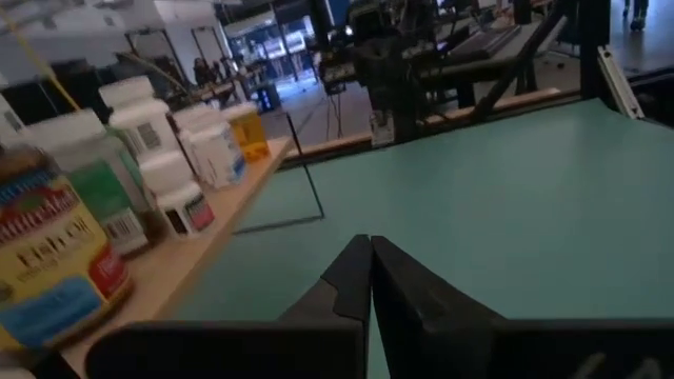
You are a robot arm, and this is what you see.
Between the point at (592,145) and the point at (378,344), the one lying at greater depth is the point at (592,145).
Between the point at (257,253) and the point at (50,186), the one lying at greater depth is the point at (257,253).
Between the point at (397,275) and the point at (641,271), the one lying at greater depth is the point at (641,271).
